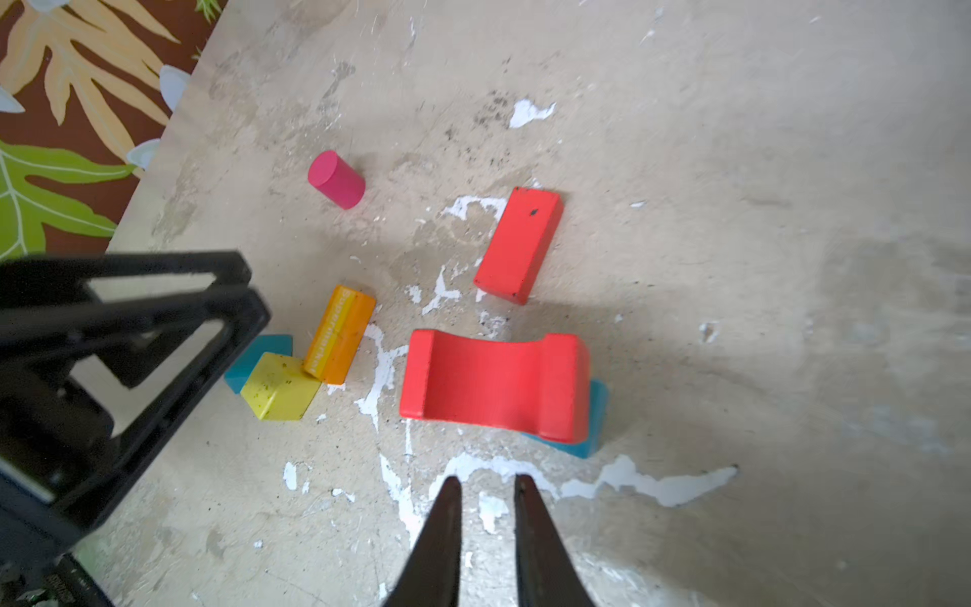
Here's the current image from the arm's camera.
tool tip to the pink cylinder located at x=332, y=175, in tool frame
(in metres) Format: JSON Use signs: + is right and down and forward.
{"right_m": -0.108, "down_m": -0.052, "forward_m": 0.200}
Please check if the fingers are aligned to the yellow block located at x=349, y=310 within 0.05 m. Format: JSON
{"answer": false}
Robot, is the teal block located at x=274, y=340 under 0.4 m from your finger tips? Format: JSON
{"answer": true}
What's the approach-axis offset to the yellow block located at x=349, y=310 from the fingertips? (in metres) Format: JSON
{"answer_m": 0.136}
